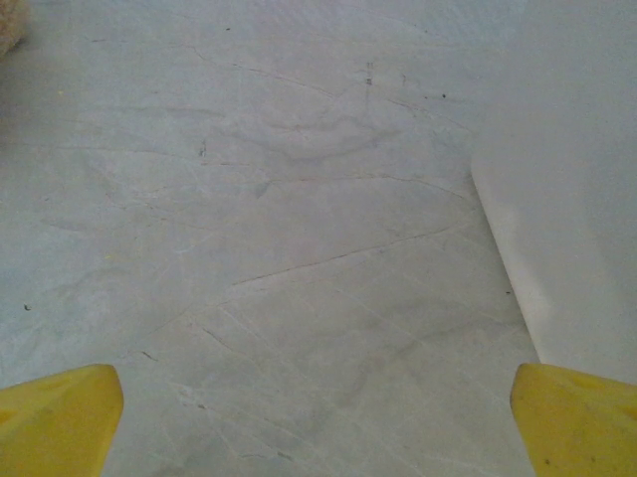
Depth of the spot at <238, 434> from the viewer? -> 4.9 in.
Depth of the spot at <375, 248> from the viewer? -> 6.6 in.
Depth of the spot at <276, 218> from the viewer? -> 7.0 in.
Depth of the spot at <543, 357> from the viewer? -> 5.4 in.
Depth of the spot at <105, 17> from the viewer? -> 11.0 in.
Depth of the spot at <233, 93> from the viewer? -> 9.1 in.
